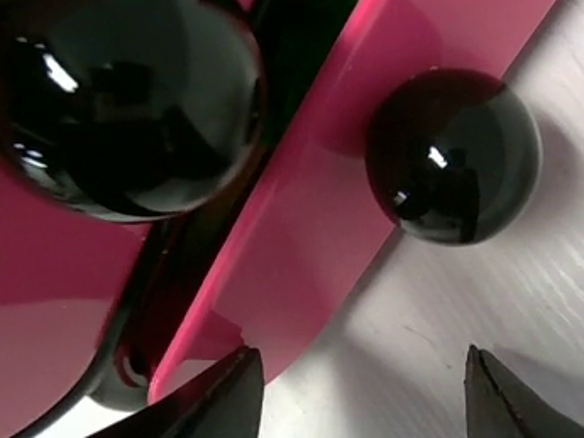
The surface at (395, 144) sits 4.0 inches from the camera.
The surface at (395, 144) and the surface at (134, 53) sit about 1.8 inches from each other.
Of the surface at (134, 53) and the surface at (39, 230), the one farther from the camera is the surface at (39, 230).
From the surface at (220, 413) to the surface at (39, 230) it is 1.6 inches.
